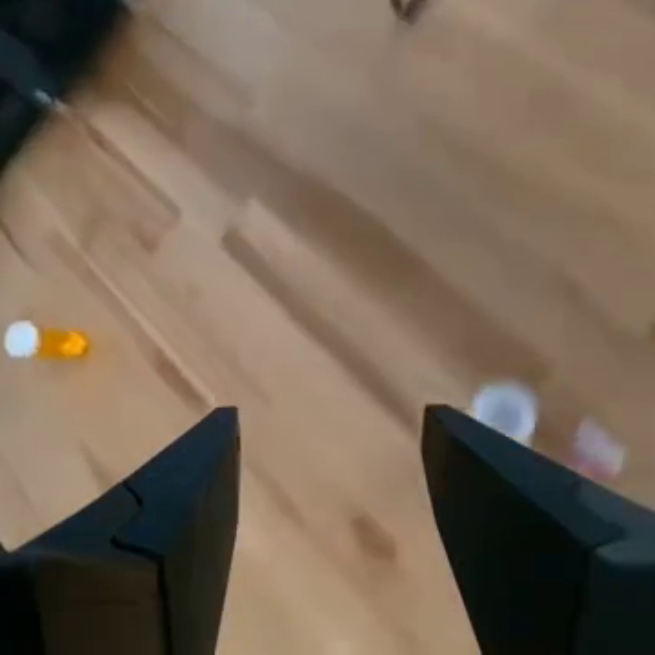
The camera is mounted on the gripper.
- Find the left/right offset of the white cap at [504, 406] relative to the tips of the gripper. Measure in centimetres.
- right 9.8 centimeters
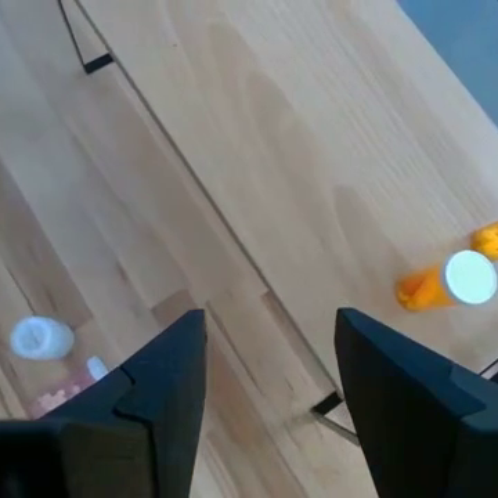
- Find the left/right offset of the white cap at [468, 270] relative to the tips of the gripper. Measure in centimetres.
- right 10.3 centimeters
